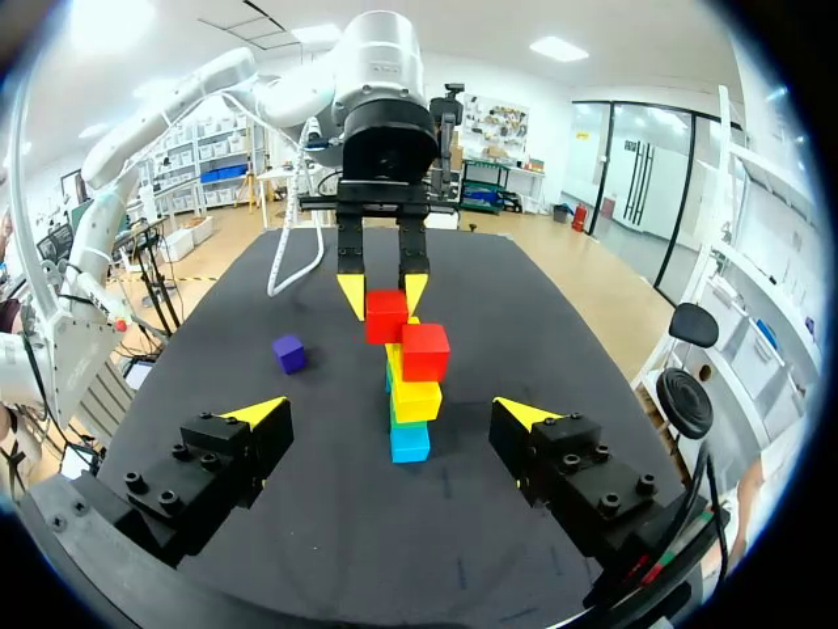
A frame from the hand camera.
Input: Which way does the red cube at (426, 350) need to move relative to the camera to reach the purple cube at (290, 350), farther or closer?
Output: farther
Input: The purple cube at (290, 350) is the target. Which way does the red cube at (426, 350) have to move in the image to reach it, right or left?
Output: left
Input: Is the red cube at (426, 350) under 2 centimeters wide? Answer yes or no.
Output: no
